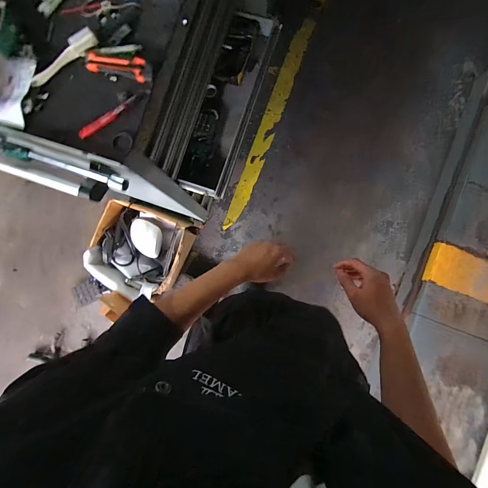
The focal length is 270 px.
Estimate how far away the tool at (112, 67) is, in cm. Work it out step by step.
Edges: (85, 57), (143, 70)
Physical size across the view ≈ 12.3 cm
Size in the image = √((143 - 85)² + (70 - 57)²) = 59 px
Depth = focal length × physical size / size in the image = 270 × 12.3 / 59 = 56.3 cm
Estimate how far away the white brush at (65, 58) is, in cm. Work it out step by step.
Edges: (31, 86), (93, 32)
Physical size across the view ≈ 17.0 cm
Size in the image = √((93 - 31)² + (86 - 32)²) = 82 px
Depth = focal length × physical size / size in the image = 270 × 17.0 / 82 = 56.0 cm
